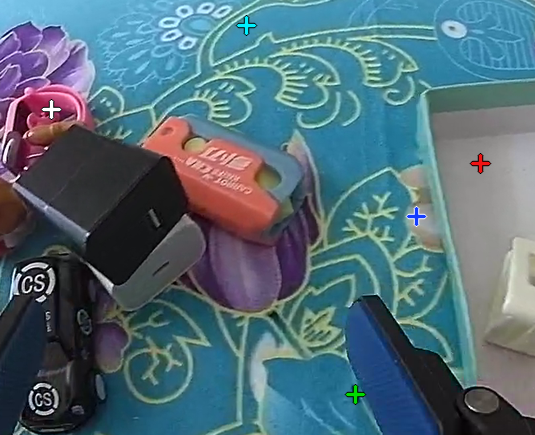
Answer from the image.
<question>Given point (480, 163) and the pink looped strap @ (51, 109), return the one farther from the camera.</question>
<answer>pink looped strap @ (51, 109)</answer>
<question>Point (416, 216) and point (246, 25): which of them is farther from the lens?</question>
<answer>point (246, 25)</answer>
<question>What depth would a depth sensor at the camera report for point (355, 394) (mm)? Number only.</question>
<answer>159</answer>
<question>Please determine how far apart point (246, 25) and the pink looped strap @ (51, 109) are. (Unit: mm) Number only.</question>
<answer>122</answer>
